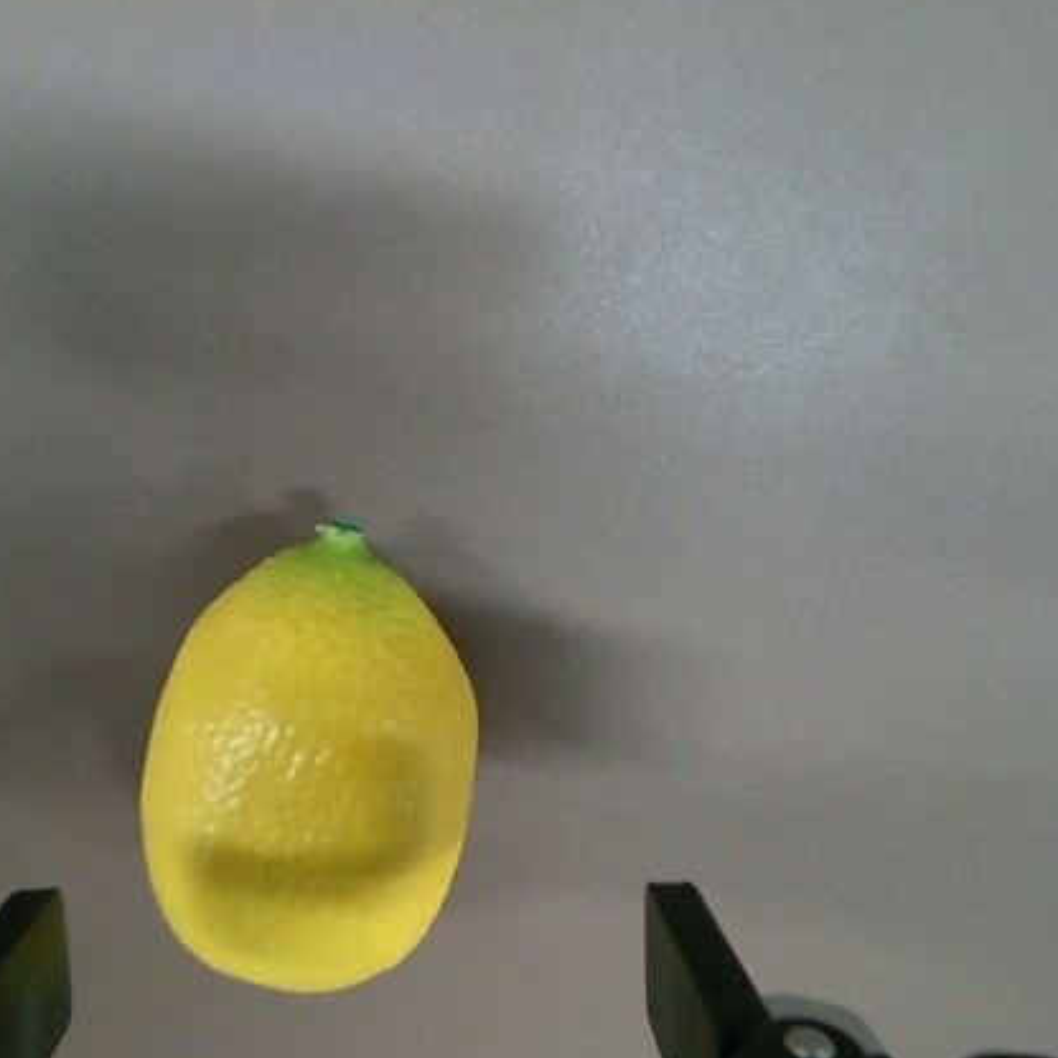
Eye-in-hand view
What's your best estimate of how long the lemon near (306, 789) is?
Approximately 8.6 cm

